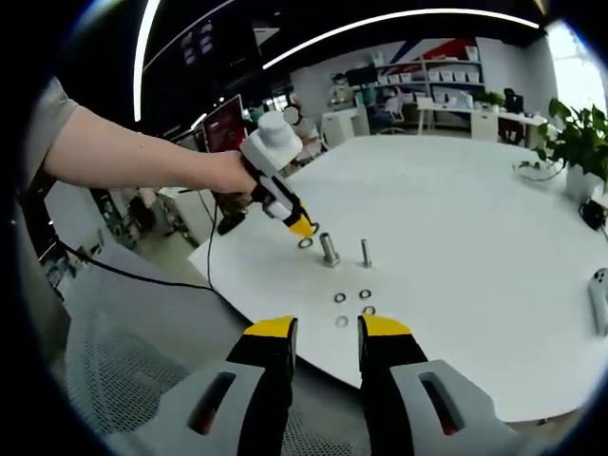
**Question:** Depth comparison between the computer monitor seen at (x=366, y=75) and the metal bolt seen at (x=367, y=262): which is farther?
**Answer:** the computer monitor

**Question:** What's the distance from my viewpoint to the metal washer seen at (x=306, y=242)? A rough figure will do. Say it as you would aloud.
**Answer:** four hundred fifty-six millimetres

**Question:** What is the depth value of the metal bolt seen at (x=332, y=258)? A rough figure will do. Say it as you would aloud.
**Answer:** three hundred sixty-five millimetres

